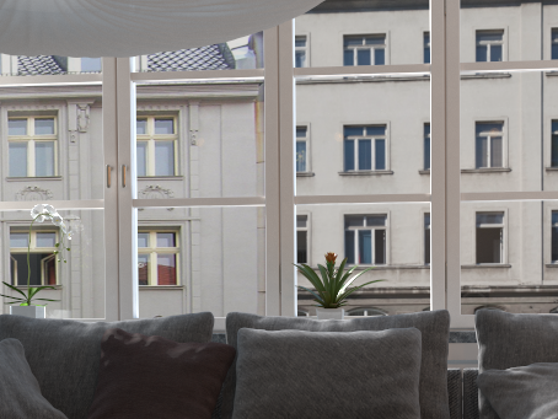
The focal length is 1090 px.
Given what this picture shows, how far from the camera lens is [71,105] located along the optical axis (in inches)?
2527

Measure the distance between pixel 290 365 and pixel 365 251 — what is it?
5667cm

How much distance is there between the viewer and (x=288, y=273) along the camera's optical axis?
179 inches

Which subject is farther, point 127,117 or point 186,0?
point 127,117

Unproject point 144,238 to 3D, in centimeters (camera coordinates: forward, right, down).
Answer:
(6264, -764, 172)

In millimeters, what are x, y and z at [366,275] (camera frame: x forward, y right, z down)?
(59945, 4837, 3636)

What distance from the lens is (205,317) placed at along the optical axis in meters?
4.00

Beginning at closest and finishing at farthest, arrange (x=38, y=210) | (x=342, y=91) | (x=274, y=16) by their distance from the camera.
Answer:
(x=274, y=16), (x=38, y=210), (x=342, y=91)

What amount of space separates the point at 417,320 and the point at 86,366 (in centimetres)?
120

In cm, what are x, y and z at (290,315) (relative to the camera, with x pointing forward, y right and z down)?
(453, 5, 44)

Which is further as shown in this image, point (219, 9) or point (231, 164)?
point (231, 164)

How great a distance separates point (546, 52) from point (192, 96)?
19.4 meters

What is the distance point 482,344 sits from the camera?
383 centimetres

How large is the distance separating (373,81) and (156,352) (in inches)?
2276

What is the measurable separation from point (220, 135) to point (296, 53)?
20.2 feet

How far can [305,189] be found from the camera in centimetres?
6160

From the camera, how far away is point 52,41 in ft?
8.53

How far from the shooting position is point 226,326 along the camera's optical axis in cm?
400

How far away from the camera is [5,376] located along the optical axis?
371 cm

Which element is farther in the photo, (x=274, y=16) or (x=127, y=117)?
(x=127, y=117)

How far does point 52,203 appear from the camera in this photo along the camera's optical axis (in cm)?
473

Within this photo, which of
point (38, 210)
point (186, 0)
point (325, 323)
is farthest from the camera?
point (38, 210)

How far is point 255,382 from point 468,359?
920 millimetres
